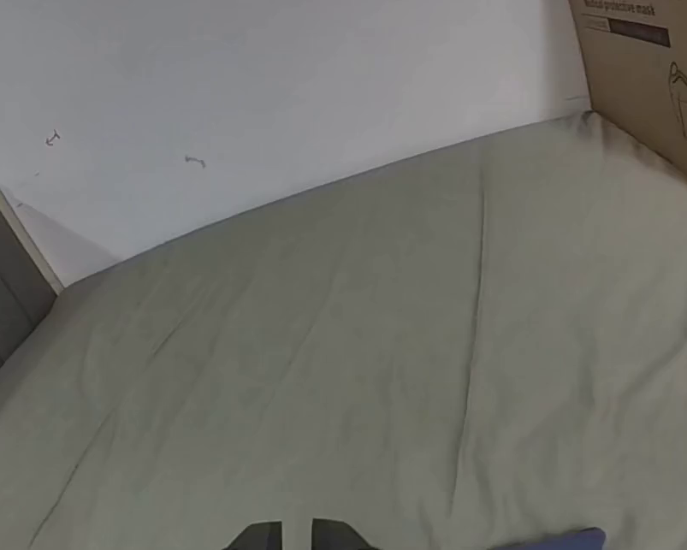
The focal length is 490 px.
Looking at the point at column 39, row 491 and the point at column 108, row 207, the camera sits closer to the point at column 39, row 491.
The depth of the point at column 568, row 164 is 79 centimetres.
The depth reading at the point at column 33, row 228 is 122 centimetres.
